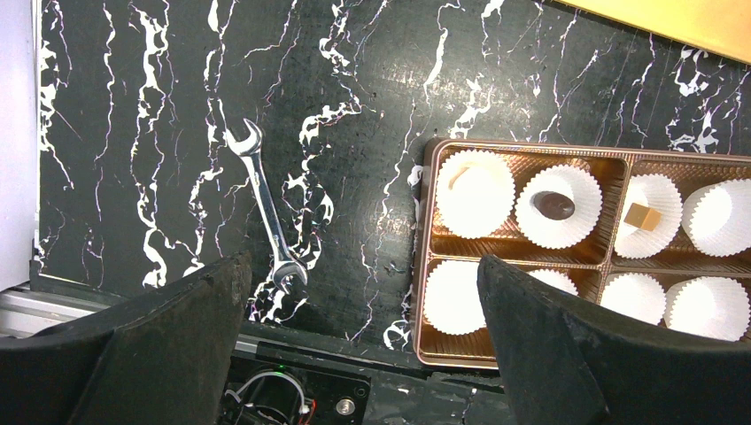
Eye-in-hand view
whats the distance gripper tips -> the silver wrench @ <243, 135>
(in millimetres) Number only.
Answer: 252
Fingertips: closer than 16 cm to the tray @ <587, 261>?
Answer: no
